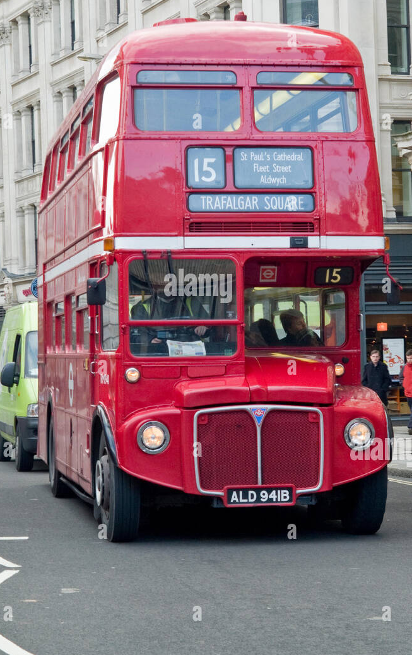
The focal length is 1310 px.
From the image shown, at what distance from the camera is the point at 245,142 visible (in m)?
11.1

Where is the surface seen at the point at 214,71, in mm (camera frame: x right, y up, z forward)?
(71, 2207, 11254)

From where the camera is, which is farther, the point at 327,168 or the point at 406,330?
the point at 406,330

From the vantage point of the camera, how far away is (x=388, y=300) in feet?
37.9

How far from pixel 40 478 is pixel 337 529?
7525 millimetres

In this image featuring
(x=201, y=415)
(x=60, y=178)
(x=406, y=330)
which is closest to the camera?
(x=201, y=415)

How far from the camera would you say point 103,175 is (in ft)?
37.5

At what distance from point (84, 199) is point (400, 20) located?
2234 centimetres

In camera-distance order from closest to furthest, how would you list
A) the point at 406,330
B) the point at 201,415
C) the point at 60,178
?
1. the point at 201,415
2. the point at 60,178
3. the point at 406,330

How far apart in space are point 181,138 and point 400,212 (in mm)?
22726

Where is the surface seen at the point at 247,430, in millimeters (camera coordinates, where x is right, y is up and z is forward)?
(337, -829, 10573)

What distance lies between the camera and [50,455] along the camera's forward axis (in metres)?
16.4

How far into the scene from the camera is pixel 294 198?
1112cm

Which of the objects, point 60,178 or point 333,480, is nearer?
point 333,480

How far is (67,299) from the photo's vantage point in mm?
14309

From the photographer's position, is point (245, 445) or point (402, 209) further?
point (402, 209)

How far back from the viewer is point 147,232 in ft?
35.8

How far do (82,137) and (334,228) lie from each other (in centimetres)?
328

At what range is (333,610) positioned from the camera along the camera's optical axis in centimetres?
799

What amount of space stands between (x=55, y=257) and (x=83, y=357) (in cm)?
300

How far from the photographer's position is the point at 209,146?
11.1m

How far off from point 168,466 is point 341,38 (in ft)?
13.7

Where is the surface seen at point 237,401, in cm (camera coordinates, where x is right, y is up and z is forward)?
(25, -60, 1056)
